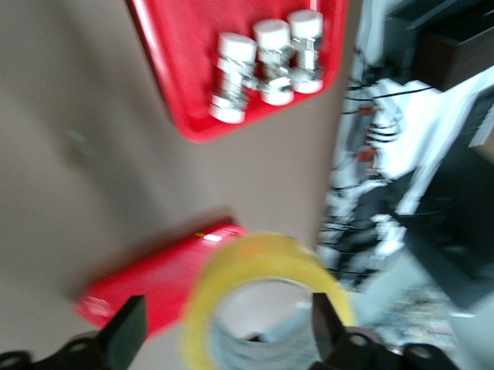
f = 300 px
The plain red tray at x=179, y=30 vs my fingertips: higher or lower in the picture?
Higher

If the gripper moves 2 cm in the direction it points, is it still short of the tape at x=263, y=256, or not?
Yes

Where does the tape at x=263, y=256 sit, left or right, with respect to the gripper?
Right

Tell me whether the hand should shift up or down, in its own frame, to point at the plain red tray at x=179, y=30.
Up

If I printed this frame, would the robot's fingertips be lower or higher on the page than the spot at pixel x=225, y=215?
Lower

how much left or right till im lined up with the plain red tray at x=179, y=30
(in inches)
Left 2.7 in

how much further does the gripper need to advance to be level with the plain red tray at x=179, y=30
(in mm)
About 190 mm

